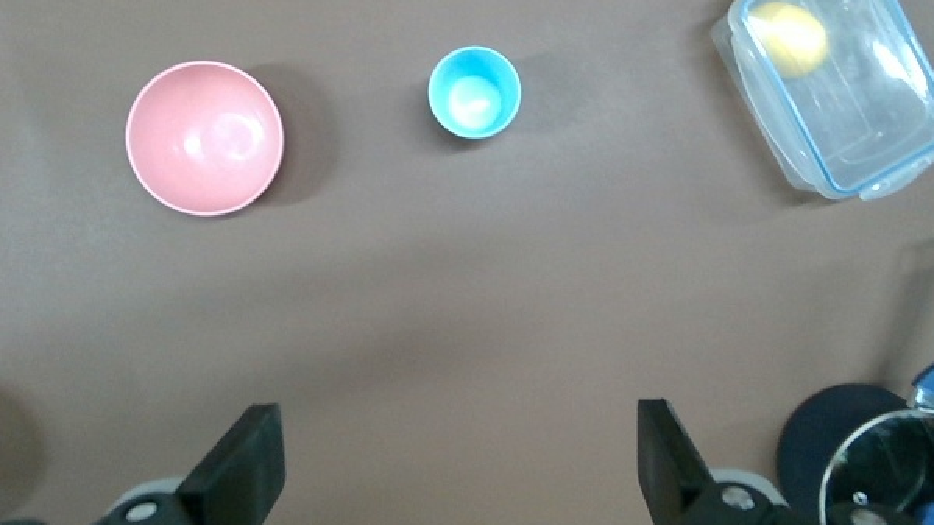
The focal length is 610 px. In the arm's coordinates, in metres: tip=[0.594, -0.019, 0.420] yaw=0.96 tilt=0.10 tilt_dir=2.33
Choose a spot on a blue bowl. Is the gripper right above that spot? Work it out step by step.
Blue bowl: at (473, 84)
Where the gripper would land: (479, 242)
Error right in the image ≈ -0.004 m
Error up in the image ≈ 0.151 m
Image right, in the arm's axes = (cos(yaw), sin(yaw)) = (cos(0.96), sin(0.96)) = (0.574, 0.819)
Image up, in the arm's axes = (-sin(yaw), cos(yaw)) = (-0.819, 0.574)
Move = error right × image right + error up × image up = -0.004 × (0.574, 0.819) + 0.151 × (-0.819, 0.574) = (-0.126, 0.083) m
Target = tip + move = (0.594, -0.019) + (-0.126, 0.083) = (0.468, 0.064) m
Length of the move = √((-0.126)² + 0.083²) = 0.151 m
Lined up (within 0.02 m)? 0.151 ≥ 0.02, so no
